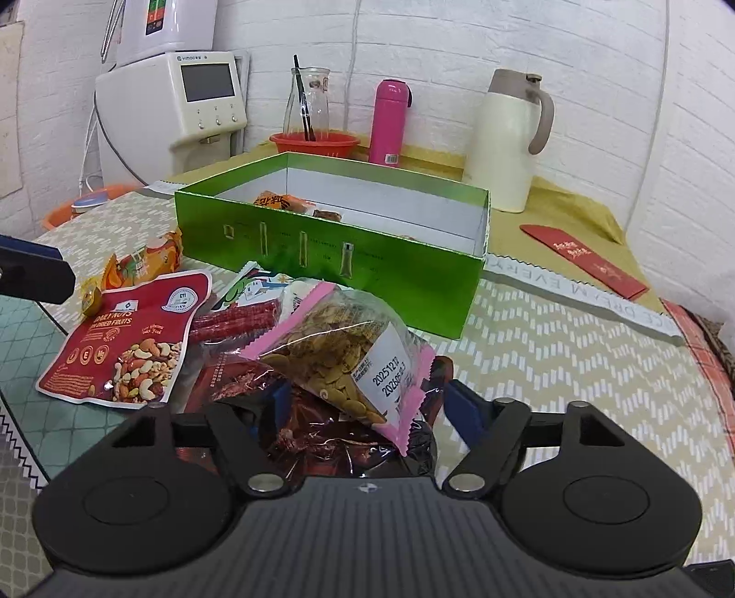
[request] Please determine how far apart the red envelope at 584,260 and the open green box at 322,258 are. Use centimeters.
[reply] A string stretched from the red envelope at 584,260 to the open green box at 322,258 would measure 39.3 centimeters.
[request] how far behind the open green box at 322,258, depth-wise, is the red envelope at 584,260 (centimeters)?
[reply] Depth-wise, the red envelope at 584,260 exceeds the open green box at 322,258 by 17.5 centimeters.
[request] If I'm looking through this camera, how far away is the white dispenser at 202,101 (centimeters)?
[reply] The camera's distance to the white dispenser at 202,101 comes out to 62.6 centimeters.
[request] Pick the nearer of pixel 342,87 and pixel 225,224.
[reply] Looking at pixel 342,87 and pixel 225,224, the camera sits closer to pixel 225,224.
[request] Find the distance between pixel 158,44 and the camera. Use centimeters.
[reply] The camera depth at pixel 158,44 is 52.0 centimeters.
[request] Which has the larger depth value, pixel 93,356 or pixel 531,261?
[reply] Of pixel 93,356 and pixel 531,261, the camera is farther from pixel 531,261.
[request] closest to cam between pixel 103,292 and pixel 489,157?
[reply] Between pixel 103,292 and pixel 489,157, the one that comes first in depth is pixel 103,292.
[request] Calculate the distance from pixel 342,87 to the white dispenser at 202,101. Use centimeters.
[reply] The real-world distance between pixel 342,87 and the white dispenser at 202,101 is approximately 32.5 centimeters.
